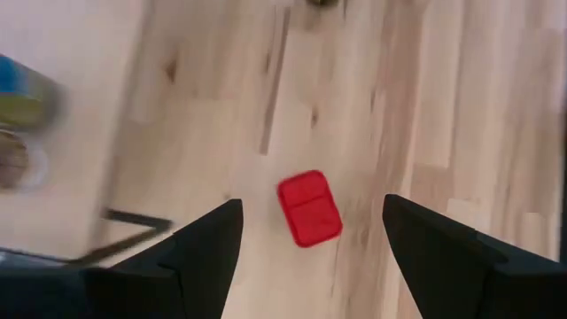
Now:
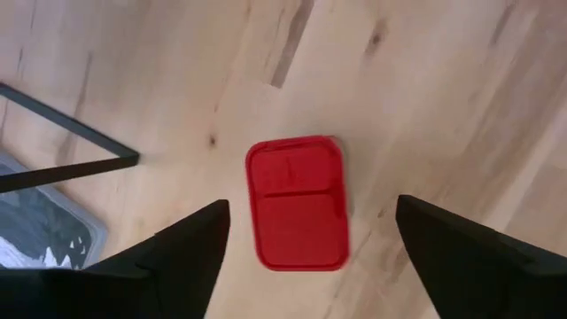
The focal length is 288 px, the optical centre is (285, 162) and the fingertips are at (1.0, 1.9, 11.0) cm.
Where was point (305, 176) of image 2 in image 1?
[310, 191]
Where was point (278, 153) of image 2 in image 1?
[294, 182]
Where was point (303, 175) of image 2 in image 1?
[309, 190]
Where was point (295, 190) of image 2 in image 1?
[307, 199]
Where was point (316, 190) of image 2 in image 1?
[317, 196]
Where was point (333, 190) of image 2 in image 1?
[326, 194]
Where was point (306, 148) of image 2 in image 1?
[308, 176]
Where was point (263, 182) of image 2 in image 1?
[290, 199]
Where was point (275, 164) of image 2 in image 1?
[294, 188]
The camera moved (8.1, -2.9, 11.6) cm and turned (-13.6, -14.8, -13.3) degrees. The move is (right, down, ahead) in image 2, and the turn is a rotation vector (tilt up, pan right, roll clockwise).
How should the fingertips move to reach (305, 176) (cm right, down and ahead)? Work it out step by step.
Match in image 1: (310, 191)
Lens distortion: small
Without the rotation = (310, 191) rotated by (13.6, 14.8, 13.3) degrees = (388, 137)
Parallax in x = 388 − 305 = 83 px
Pixels from centre = 388 − 285 = 103 px
Depth = (focal length × move right − pixels from centre × move ahead) ÷ parallax = (288 × 8.1 − 103 × 11.6) ÷ 83 = (2332.8 − 1194.8) ÷ 83 = 1138 ÷ 83 = 13.7 cm
Right of the camera = (x − centre x) × depth ÷ focal length = (305 − 285) × 13.7 ÷ 288 = 1.0 cm
Down from the camera = (y − centre y) × depth ÷ focal length = (176 − 162) × 13.7 ÷ 288 = 0.7 cm
Offset = (right, down, depth) − fingertips = (1.0, 0.7, 13.7) − (1.0, 1.9, 11.0) = (0.0, -1.2, 2.7) cm
Is that point where the fingertips would close? no
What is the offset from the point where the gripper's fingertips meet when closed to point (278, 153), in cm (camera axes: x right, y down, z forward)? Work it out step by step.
Match in image 1: (294, 182)
Lens distortion: small
Without the rotation = (294, 182) rotated by (13.6, 14.8, 13.3) degrees = (374, 123)
Parallax in x = 374 − 278 = 96 px
Pixels from centre = 374 − 285 = 89 px
Depth = (focal length × move right − pixels from centre × move ahead) ÷ parallax = (288 × 8.1 − 89 × 11.6) ÷ 96 = (2332.8 − 1032.4) ÷ 96 = 1300.4 ÷ 96 = 13.5 cm
Right of the camera = (x − centre x) × depth ÷ focal length = (278 − 285) × 13.5 ÷ 288 = -0.3 cm
Down from the camera = (y − centre y) × depth ÷ focal length = (153 − 162) × 13.5 ÷ 288 = -0.4 cm
Offset = (right, down, depth) − fingertips = (-0.3, -0.4, 13.5) − (1.0, 1.9, 11.0) = (-1.3, -2.3, 2.5) cm
Is that point where the fingertips would close? no
